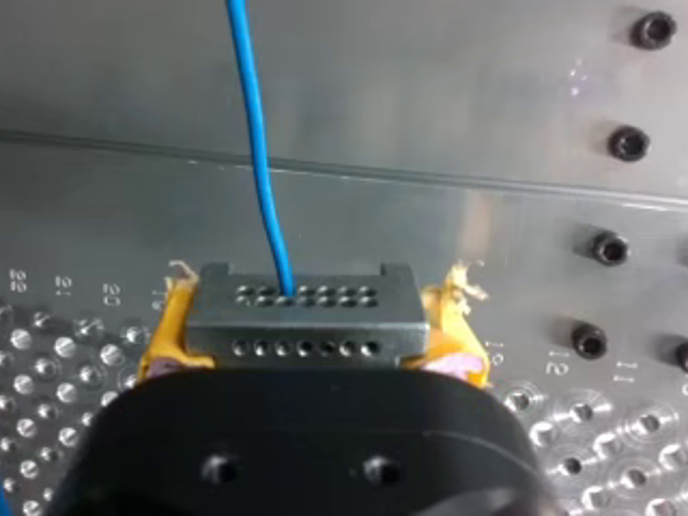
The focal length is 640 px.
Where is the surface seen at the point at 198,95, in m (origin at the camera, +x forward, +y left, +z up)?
(0.217, 0.049, 0.055)

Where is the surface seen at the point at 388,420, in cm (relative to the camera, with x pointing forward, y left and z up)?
(8.0, -0.5, -2.0)

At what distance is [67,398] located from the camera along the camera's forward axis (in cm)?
25.7

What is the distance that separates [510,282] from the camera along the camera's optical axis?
20.9 cm

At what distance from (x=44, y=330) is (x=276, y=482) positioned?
212 millimetres

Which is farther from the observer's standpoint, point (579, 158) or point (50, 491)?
point (50, 491)

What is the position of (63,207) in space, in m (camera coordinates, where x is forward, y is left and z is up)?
(0.237, 0.106, 0.019)

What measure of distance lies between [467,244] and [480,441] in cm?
13.6

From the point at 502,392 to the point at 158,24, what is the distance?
0.552 ft

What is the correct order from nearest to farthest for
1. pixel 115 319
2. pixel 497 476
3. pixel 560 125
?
pixel 497 476 → pixel 560 125 → pixel 115 319

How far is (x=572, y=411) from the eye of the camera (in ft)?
0.707

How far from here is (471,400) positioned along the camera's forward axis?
0.086 metres

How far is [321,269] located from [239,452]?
14.8 cm

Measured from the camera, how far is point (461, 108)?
0.657 feet

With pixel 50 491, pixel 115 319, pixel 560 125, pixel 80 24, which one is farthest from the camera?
pixel 50 491

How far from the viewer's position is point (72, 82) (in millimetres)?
225

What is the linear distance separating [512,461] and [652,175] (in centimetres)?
14.4

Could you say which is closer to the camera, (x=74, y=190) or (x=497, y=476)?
(x=497, y=476)

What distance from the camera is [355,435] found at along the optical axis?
0.255 feet

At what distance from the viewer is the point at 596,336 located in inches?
8.07

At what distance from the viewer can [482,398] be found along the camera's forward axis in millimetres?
88

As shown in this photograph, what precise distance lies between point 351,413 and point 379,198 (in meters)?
0.137

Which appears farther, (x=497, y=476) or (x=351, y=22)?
(x=351, y=22)
